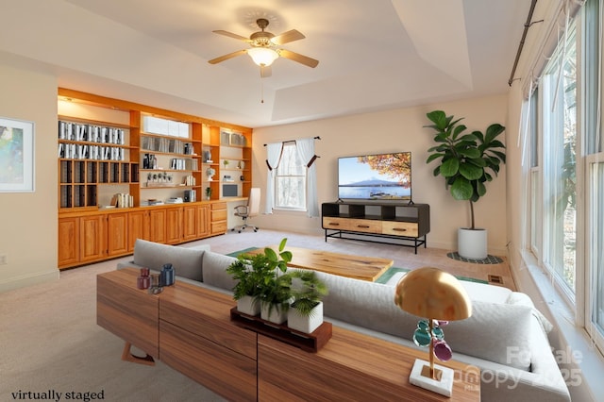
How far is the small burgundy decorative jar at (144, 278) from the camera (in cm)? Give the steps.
Endpoints: (143, 267), (143, 289)
Physical size ≈ 13.3 cm
Apparent size = 289 - 267 = 22 px
Focal length ≈ 290 px
Depth = focal length * physical size / apparent size = 290 * 13.3 / 22 = 175.3 cm
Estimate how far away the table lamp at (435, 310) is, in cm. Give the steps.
Endpoints: (441, 270), (413, 385)
Physical size ≈ 31.8 cm
Apparent size = sqrt((441 - 413)^2 + (385 - 270)^2) = 118 px
Depth = focal length * physical size / apparent size = 290 * 31.8 / 118 = 78.2 cm
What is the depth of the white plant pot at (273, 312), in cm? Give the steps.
Endpoints: (260, 313), (286, 313)
Physical size ≈ 10.7 cm
Apparent size = 286 - 260 = 26 px
Depth = focal length * physical size / apparent size = 290 * 10.7 / 26 = 119.3 cm
